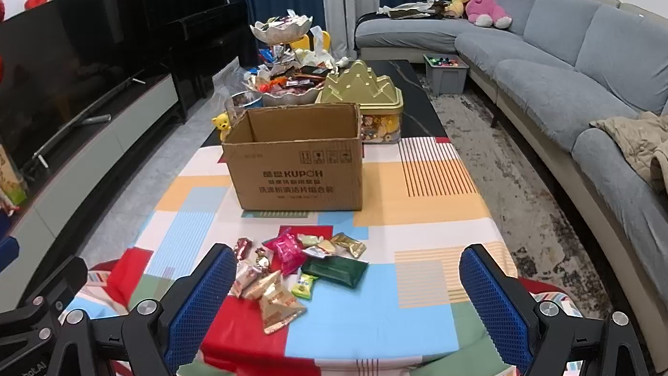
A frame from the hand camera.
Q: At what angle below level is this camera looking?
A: 40 degrees
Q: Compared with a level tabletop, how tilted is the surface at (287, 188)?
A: 89 degrees
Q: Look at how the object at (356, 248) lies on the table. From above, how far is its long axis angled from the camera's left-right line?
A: 36 degrees
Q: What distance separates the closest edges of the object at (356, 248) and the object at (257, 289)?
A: 10.8 centimetres
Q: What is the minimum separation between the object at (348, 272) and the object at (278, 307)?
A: 4.0 centimetres
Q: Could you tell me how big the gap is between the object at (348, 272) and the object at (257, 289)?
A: 3.6 centimetres
